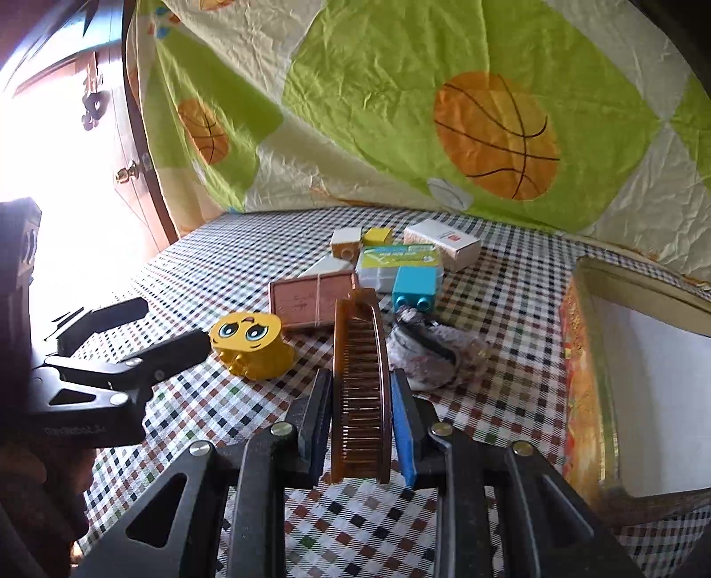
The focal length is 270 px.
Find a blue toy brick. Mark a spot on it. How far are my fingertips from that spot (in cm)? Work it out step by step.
Where the fingertips would meet: at (360, 381), depth ≈ 12.9 cm
Blue toy brick: at (416, 283), depth ≈ 20.4 cm
Forward = object depth − fingertip depth = 20.4 − 12.9 = 7.5 cm
Right of the fingertips ≈ 4.3 cm
Down from the fingertips ≈ -5.3 cm
Total distance = √(forward² + right² + down²) = √(7.5² + 4.3² + (-5.3)²) = 10.1 cm
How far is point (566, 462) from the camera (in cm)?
10.1
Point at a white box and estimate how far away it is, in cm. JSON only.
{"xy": [460, 247], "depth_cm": 24.9}
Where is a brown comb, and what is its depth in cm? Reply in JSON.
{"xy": [361, 426], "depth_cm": 10.0}
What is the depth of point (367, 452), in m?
0.095
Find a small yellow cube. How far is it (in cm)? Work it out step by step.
Location: (378, 235)
Edges: (362, 236), (392, 236)
Size in the image = 392 − 362 = 30 px
Physical size ≈ 3.1 cm
Depth = focal length × physical size ÷ size in the image = 270 × 3.1 ÷ 30 = 27.9 cm
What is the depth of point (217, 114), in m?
0.363
